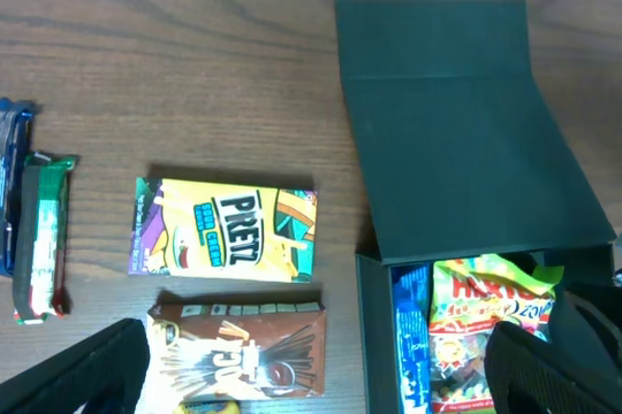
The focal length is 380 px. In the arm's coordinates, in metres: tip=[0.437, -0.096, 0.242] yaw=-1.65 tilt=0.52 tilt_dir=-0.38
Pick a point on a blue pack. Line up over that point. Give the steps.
Blue pack: at (7, 115)
Spot straight below the gripper: (269, 258)
Error right in the picture ~ -0.210 m
Error up in the picture ~ 0.113 m
Picture right, in the arm's axes = (cos(yaw), sin(yaw)) = (cos(-1.65), sin(-1.65)) = (-0.079, -0.997)
Picture up, in the arm's axes = (-sin(yaw), cos(yaw)) = (0.997, -0.079)
Move = error right * picture right + error up * picture up = -0.210 * (-0.079, -0.997) + 0.113 * (0.997, -0.079) = (0.129, 0.200) m
Target = tip + move = (0.437, -0.096) + (0.129, 0.200) = (0.566, 0.104) m
Distance to move = sqrt(0.129**2 + 0.200**2) = 0.238 m
Lined up before moving (within 0.02 m)? 0.238 >= 0.02, so no
